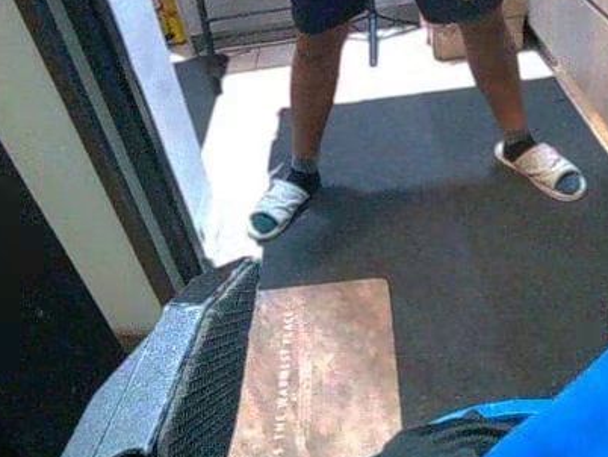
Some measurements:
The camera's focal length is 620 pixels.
The surface at (142, 357) and the surface at (434, 380) differ in depth, and the closer of them is the surface at (142, 357).
From the surface at (263, 230) to the surface at (434, 380) it is 50.7 cm.
The range from the camera to the surface at (263, 230) is 133.4 cm.
By my estimate, the surface at (133, 96) is 98.7 cm from the camera.
